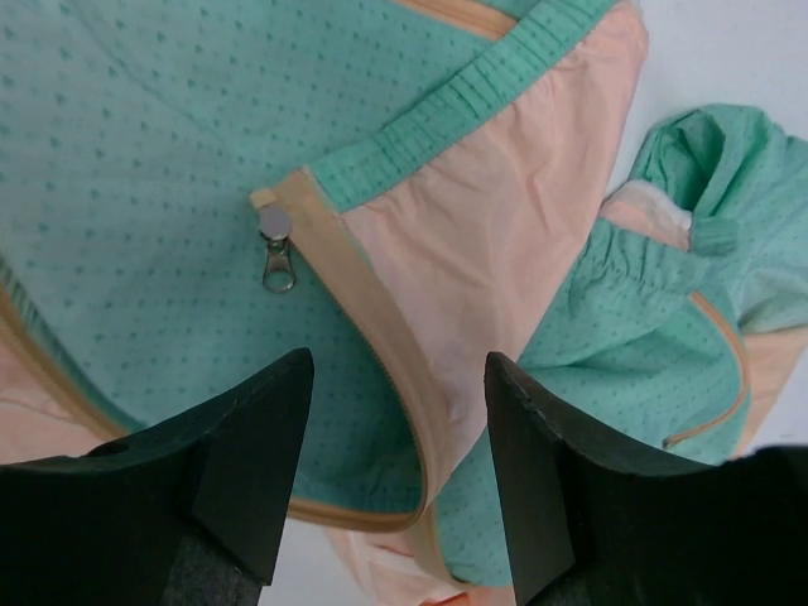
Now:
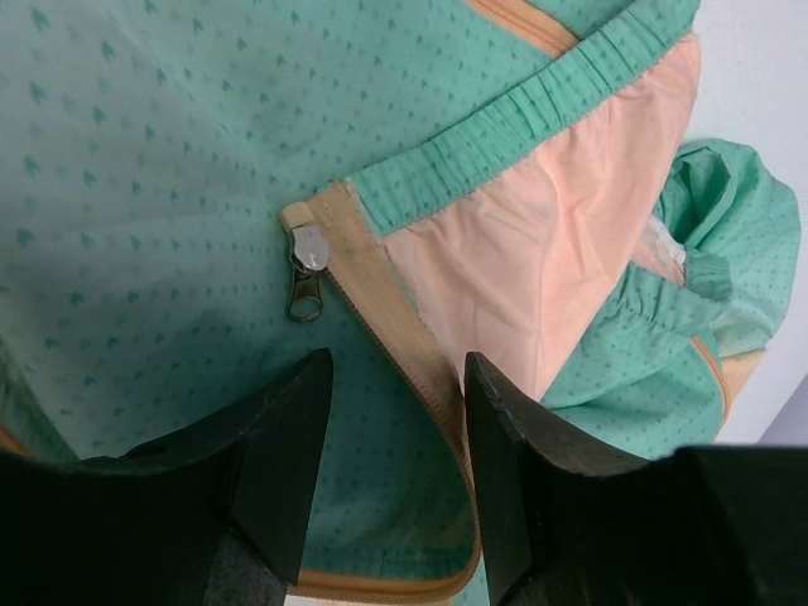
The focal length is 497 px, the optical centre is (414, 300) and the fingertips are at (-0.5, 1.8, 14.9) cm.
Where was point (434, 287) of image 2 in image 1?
[393, 254]
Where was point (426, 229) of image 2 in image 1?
[382, 204]
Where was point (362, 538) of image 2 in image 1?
[341, 473]
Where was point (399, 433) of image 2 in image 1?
[366, 378]
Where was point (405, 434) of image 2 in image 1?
[373, 379]
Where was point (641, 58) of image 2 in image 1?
[571, 32]
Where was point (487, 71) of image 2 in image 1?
[428, 58]
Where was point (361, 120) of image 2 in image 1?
[315, 108]
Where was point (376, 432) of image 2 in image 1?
[345, 378]
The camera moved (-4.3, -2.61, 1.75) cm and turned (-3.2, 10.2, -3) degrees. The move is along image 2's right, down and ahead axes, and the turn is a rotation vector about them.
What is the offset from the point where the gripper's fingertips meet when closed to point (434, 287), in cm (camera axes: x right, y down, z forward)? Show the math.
Match in image 1: (393, 254)
Lens distortion: small
Without the rotation = (393, 254) rotated by (3.2, -10.2, 3) degrees = (306, 221)
Parallax in x = 306 - 434 = -128 px
Pixels from centre = 306 - 414 = -108 px
Depth = (focal length * move right - pixels from centre * move ahead) / parallax = (497 * (-4.3) - (-108) * 1.75) / (-128) = (-2137.1 - (-189)) / (-128) = -1948.1 / (-128) = 15.2 cm
Right of the camera = (x - centre x) * depth / focal length = (434 - 414) * 15.2 / 497 = 0.6 cm
Down from the camera = (y - centre y) * depth / focal length = (287 - 300) * 15.2 / 497 = -0.4 cm
Offset = (right, down, depth) - fingertips = (0.6, -0.4, 15.2) - (-0.5, 1.8, 14.9) = (1.1, -2.2, 0.3) cm
Would the fingertips close on that exact spot? no
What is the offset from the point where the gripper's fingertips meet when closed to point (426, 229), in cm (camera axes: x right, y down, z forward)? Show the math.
Match in image 1: (382, 204)
Lens distortion: small
Without the rotation = (382, 204) rotated by (3.2, -10.2, 3) degrees = (296, 168)
Parallax in x = 296 - 426 = -130 px
Pixels from centre = 296 - 414 = -118 px
Depth = (focal length * move right - pixels from centre * move ahead) / parallax = (497 * (-4.3) - (-118) * 1.75) / (-130) = (-2137.1 - (-206.5)) / (-130) = -1930.6 / (-130) = 14.9 cm
Right of the camera = (x - centre x) * depth / focal length = (426 - 414) * 14.9 / 497 = 0.4 cm
Down from the camera = (y - centre y) * depth / focal length = (229 - 300) * 14.9 / 497 = -2.1 cm
Offset = (right, down, depth) - fingertips = (0.4, -2.1, 14.9) - (-0.5, 1.8, 14.9) = (0.9, -3.9, 0.0) cm
Would the fingertips close on that exact spot? no
